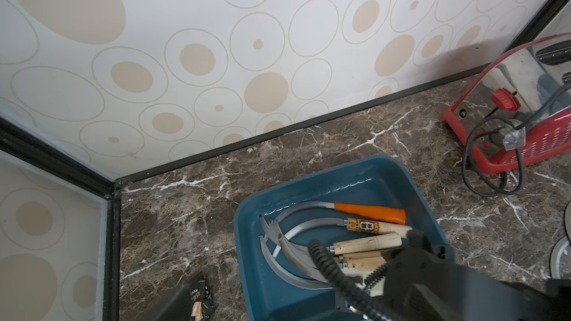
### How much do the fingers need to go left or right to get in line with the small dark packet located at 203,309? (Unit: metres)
My estimate is 0.169 metres left.

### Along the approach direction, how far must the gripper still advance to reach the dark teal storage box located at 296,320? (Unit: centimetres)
About 17.2 centimetres.

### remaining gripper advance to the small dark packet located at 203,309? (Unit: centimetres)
I'd say 17.8 centimetres.

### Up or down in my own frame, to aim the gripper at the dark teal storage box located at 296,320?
Move the gripper down.

